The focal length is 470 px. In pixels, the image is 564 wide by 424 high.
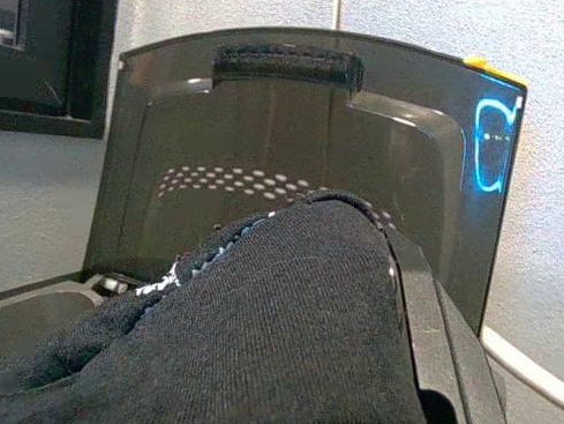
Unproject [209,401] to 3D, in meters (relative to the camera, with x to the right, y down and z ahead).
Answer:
(-0.009, 0.025, 0.063)

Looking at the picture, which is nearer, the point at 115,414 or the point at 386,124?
the point at 115,414

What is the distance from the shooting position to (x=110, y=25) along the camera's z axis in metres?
0.69

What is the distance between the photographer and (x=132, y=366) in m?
0.07

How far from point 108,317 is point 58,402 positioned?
0.03 m

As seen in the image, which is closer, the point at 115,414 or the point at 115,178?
the point at 115,414

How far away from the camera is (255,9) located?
640 millimetres

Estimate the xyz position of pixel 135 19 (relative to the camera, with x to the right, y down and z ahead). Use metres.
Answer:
(-0.227, -0.300, 0.719)

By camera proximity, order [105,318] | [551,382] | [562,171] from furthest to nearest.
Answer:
[562,171], [551,382], [105,318]

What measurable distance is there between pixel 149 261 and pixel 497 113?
1.271 ft

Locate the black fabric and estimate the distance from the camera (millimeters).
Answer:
(243,351), 67 millimeters

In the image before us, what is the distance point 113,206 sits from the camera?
0.54 meters

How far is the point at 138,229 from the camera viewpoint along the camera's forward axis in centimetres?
53.4

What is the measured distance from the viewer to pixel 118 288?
524 mm

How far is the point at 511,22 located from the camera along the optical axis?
1.624 feet

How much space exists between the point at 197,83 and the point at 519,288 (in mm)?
414

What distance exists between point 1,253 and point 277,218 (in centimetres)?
64.3

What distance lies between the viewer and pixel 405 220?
0.39 m
